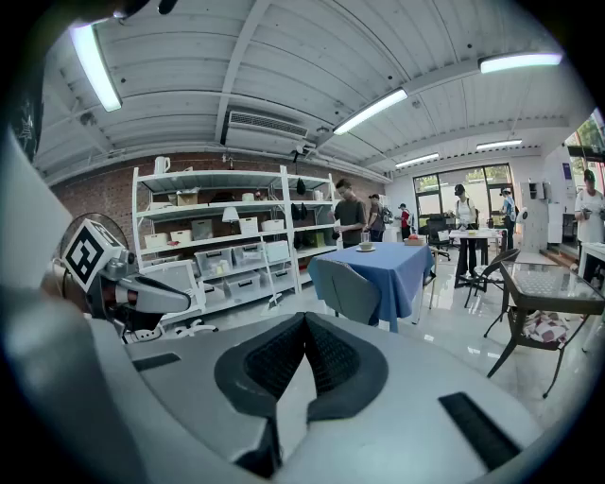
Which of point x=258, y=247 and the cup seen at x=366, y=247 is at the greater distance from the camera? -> point x=258, y=247
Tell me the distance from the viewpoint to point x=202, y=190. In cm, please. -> 190.6 centimeters
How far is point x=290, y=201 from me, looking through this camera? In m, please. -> 2.114 meters
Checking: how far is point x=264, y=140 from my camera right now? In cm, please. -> 204.6 centimeters
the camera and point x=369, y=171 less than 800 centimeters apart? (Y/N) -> Y
